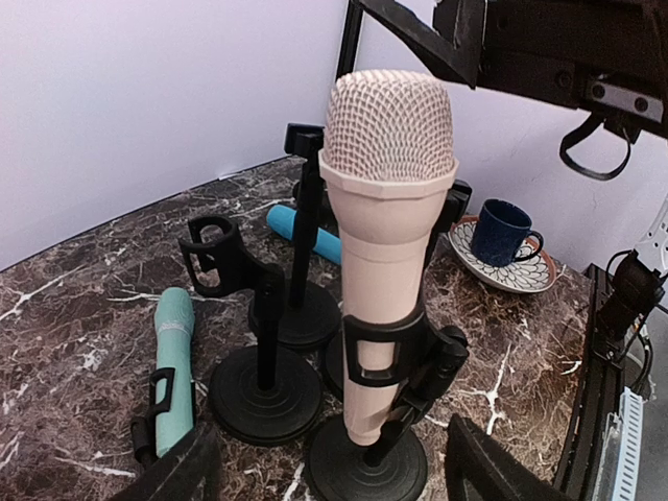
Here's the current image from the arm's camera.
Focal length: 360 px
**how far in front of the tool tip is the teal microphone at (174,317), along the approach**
220 mm.

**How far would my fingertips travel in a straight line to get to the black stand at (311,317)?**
313 mm.

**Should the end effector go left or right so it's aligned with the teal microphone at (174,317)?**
Left.

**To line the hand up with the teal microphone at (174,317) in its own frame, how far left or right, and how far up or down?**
Left 157 mm; down 112 mm.

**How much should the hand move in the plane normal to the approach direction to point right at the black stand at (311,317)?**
Left 20 mm; down 145 mm.

